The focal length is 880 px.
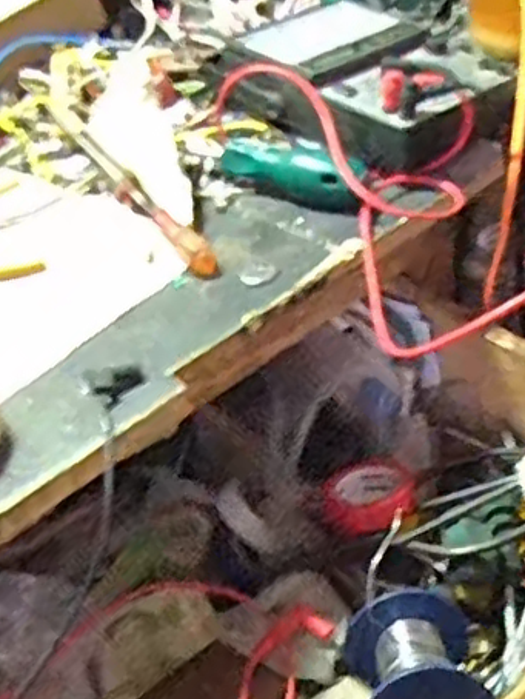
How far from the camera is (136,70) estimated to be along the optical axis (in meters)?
0.54

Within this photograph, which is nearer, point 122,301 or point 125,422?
point 125,422

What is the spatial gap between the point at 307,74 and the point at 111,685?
14.77 inches

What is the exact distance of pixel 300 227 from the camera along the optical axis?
1.650ft

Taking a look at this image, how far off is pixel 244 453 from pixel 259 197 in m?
0.16

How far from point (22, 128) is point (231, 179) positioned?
0.512 ft

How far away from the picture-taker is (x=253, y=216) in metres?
0.52

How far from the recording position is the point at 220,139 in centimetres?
57.5

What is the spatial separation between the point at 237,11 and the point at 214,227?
0.24m

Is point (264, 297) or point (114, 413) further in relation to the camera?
point (264, 297)

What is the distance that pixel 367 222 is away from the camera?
488mm

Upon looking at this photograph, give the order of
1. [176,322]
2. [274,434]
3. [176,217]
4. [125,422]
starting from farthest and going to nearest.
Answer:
[274,434] > [176,217] > [176,322] > [125,422]

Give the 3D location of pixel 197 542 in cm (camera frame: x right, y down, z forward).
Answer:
(-3.9, 11.7, 52.9)

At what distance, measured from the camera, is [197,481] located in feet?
1.77

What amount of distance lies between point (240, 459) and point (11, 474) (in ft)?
0.63

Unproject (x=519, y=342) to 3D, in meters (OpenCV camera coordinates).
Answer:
(0.154, -0.004, 0.523)

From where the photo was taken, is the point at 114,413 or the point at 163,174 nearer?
the point at 114,413

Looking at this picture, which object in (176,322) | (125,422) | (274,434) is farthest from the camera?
(274,434)

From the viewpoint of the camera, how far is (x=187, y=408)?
41.4 cm

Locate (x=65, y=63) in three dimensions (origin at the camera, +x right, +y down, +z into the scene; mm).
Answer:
(-138, -200, 629)

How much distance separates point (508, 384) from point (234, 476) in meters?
0.18

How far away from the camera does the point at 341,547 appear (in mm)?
529

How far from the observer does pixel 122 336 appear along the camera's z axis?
0.45 metres
